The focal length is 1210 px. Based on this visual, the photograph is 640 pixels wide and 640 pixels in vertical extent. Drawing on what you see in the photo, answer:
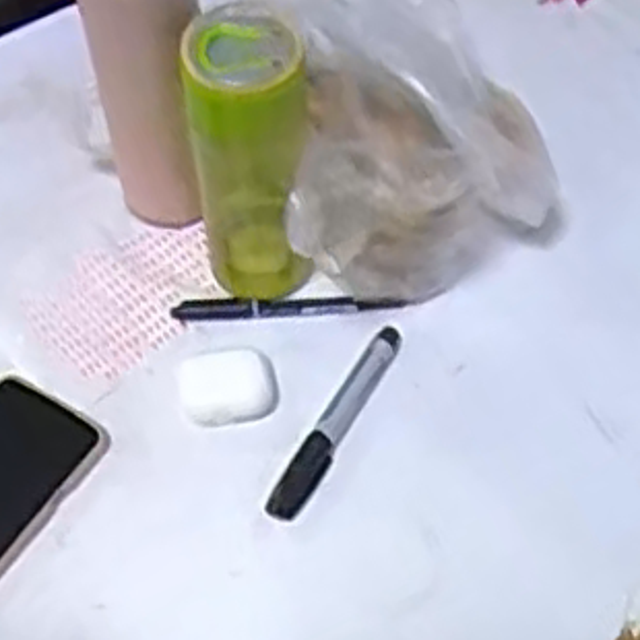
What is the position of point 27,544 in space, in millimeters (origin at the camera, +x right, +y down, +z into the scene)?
(-162, 125, 677)

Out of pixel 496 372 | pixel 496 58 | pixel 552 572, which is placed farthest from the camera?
pixel 496 58

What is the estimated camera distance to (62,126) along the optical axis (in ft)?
2.79

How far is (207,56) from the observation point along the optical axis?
0.62m

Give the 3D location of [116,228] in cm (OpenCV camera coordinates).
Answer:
(-13.2, -5.9, 80.3)

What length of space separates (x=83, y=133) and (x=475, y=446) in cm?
33.7

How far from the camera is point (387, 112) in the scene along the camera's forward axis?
0.77m

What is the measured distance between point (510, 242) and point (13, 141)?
351 mm

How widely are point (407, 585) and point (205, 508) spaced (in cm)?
12.3

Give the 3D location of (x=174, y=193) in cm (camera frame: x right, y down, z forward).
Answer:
(-9.3, -8.1, 79.4)

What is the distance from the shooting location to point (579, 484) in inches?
26.77

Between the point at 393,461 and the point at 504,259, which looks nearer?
the point at 393,461

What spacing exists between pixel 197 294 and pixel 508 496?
0.24 meters

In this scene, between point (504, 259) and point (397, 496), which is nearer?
point (397, 496)

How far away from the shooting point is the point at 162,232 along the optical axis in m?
0.81

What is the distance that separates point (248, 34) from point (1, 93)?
315mm

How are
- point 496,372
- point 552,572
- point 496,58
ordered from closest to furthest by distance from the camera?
point 552,572 → point 496,372 → point 496,58

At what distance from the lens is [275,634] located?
64.3cm

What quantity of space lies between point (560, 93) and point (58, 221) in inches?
14.32

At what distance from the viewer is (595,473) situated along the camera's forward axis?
2.242 ft

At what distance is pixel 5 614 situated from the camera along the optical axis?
0.65 m

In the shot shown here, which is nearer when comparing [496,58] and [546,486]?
[546,486]

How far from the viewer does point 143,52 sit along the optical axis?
689 mm
